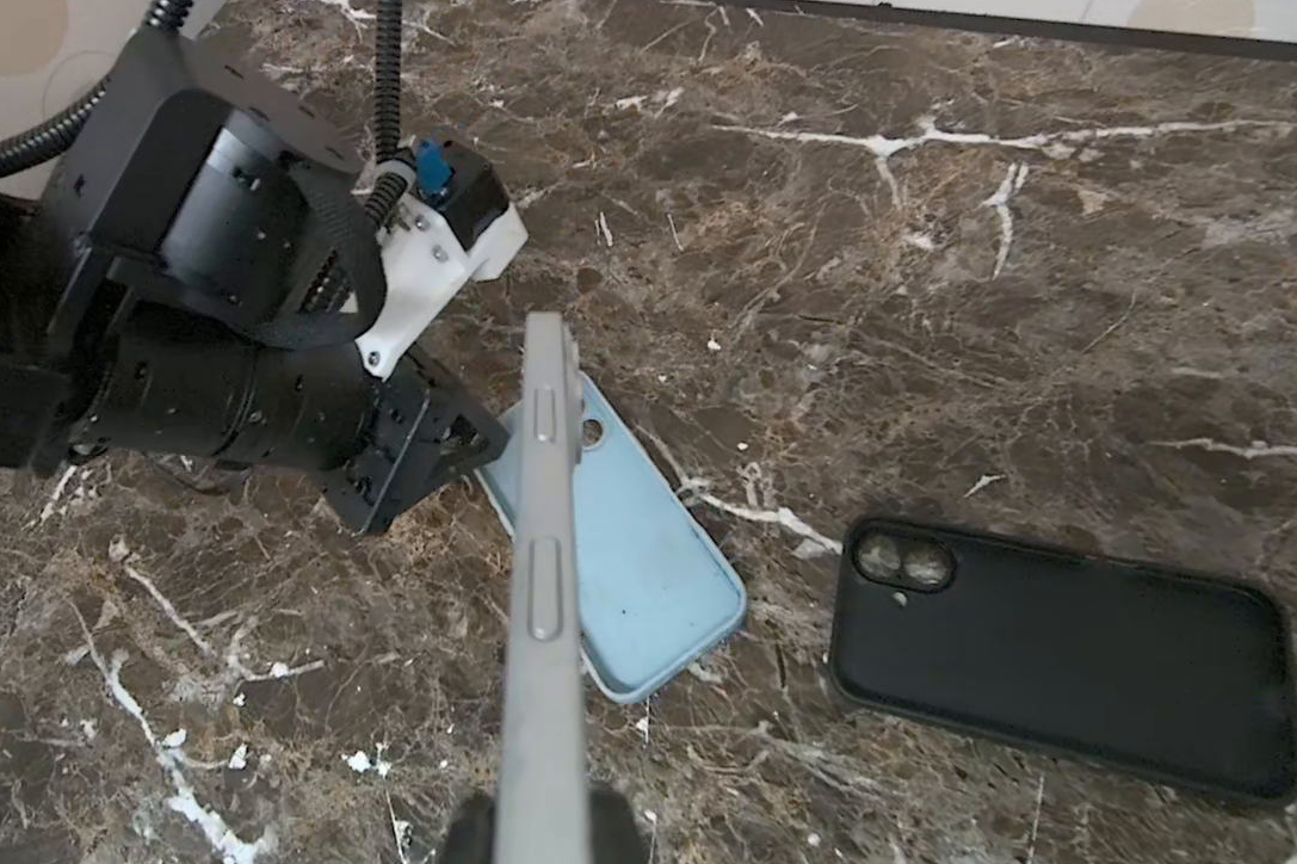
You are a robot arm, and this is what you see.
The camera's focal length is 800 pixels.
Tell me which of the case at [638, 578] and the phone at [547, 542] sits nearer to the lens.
The phone is closer to the camera.
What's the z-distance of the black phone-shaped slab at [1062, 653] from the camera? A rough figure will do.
I'd say 30 cm.
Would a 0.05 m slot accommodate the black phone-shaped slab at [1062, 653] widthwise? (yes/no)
No.
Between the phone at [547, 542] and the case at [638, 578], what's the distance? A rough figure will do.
approx 26 cm
